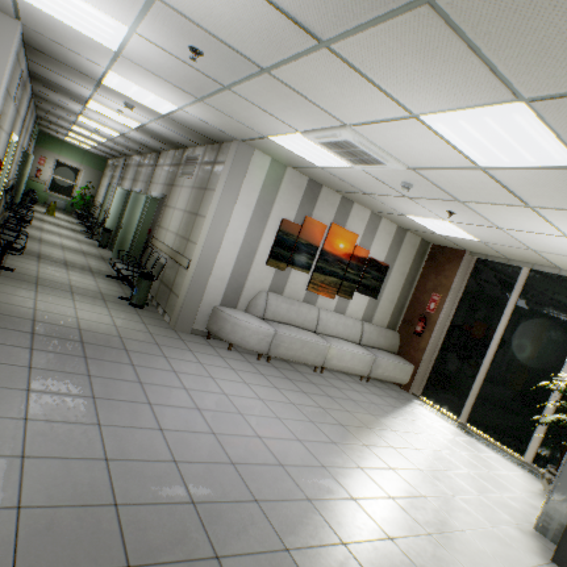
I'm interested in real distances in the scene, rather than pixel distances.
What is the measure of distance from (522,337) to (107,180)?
19.1 m

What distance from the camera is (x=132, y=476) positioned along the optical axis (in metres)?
2.92

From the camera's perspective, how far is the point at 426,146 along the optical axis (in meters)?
4.13

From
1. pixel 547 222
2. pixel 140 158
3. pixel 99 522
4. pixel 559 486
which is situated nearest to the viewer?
pixel 99 522

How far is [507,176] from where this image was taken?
404 centimetres

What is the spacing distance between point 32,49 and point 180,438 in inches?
241

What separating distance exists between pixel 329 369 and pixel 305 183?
365 centimetres

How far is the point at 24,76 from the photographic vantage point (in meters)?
7.72

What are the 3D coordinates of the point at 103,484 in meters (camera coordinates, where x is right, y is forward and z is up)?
(-1.15, 2.75, -1.31)

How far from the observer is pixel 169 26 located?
391cm

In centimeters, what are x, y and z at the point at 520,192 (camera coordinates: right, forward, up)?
(249, 429, 94)

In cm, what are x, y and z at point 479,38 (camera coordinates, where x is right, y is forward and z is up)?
(110, 235, 135)

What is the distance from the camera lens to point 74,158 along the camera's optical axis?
72.3ft

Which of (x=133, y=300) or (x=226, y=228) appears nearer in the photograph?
(x=226, y=228)

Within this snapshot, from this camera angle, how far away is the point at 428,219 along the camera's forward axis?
7.21m

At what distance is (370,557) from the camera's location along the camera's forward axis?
9.32 ft

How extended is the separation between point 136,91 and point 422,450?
6.58 metres

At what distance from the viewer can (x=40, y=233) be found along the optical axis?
1266cm

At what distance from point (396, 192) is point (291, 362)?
359 centimetres

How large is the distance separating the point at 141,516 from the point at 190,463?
2.50ft

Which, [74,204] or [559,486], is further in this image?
[74,204]

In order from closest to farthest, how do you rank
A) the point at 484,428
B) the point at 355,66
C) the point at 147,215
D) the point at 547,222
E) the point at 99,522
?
the point at 99,522 → the point at 355,66 → the point at 547,222 → the point at 484,428 → the point at 147,215

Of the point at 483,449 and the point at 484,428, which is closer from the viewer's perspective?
the point at 483,449
